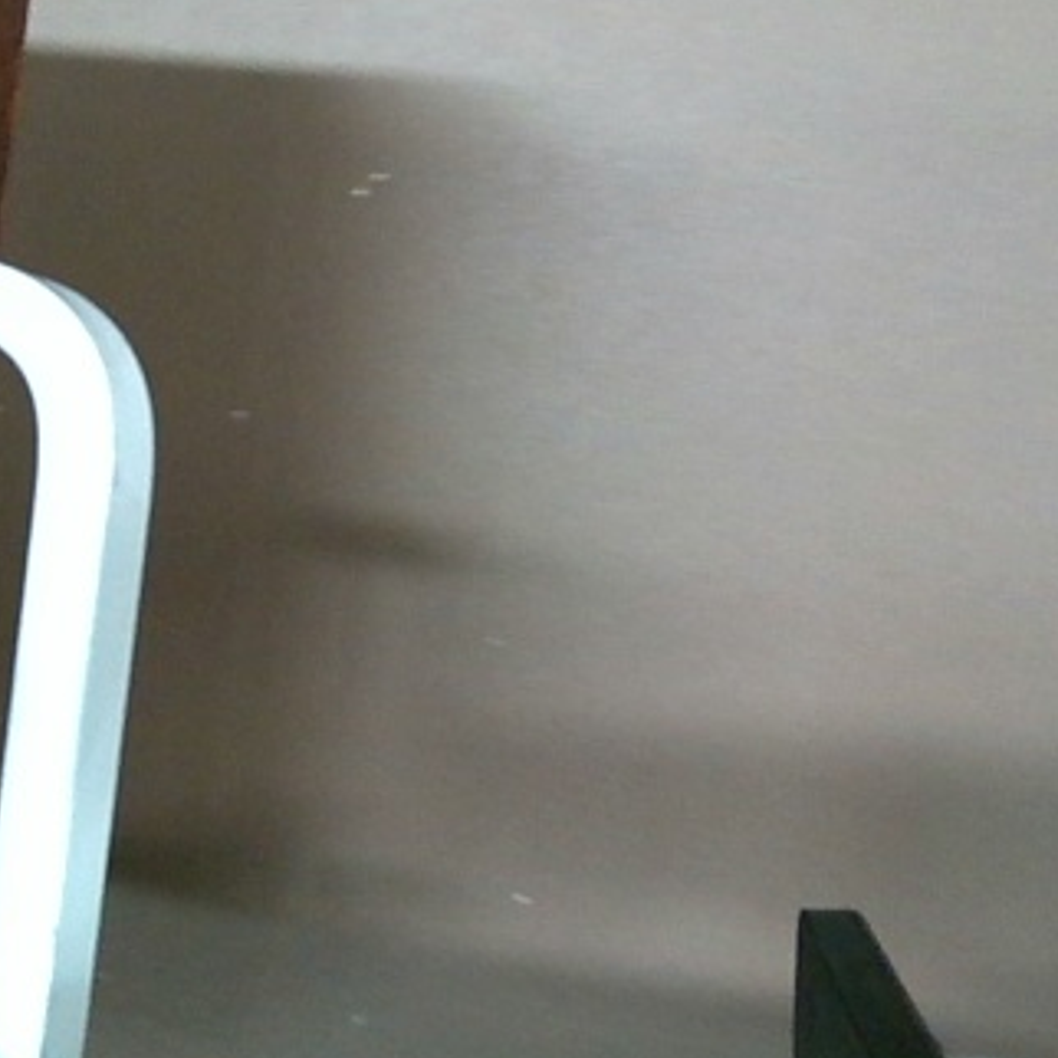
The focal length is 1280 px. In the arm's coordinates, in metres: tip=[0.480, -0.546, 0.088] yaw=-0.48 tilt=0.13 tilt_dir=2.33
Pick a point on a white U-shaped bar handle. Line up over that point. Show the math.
White U-shaped bar handle: at (57, 747)
Spot straight below the gripper: (520, 745)
Error right in the picture: about -0.025 m
Error up in the picture: about 0.039 m
Picture right, in the arm's axes = (cos(yaw), sin(yaw)) = (cos(-0.48), sin(-0.48)) = (0.887, -0.462)
Picture up, in the arm's axes = (-sin(yaw), cos(yaw)) = (0.462, 0.887)
Move = error right * picture right + error up * picture up = -0.025 * (0.887, -0.462) + 0.039 * (0.462, 0.887) = (-0.004, 0.046) m
Goal = tip + move = (0.480, -0.546) + (-0.004, 0.046) = (0.476, -0.500) m
Distance to move = sqrt((-0.004)^2 + 0.046^2) = 0.046 m
Lined up before the move (within 0.02 m)? 0.046 >= 0.02, so no
